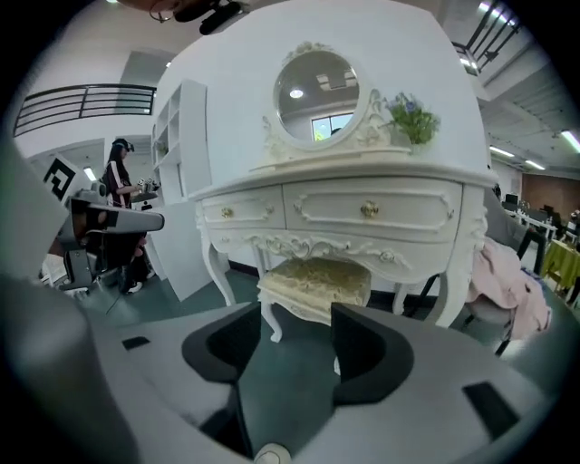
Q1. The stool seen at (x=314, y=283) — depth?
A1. It's about 16.1in away.

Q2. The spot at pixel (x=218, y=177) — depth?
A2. It's about 39.1in away.

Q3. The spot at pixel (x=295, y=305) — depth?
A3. It's about 15.4in away.

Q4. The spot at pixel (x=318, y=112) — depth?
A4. It's about 21.8in away.

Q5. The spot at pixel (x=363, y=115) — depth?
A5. It's about 17.8in away.

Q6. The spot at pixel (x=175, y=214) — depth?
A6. It's about 32.8in away.

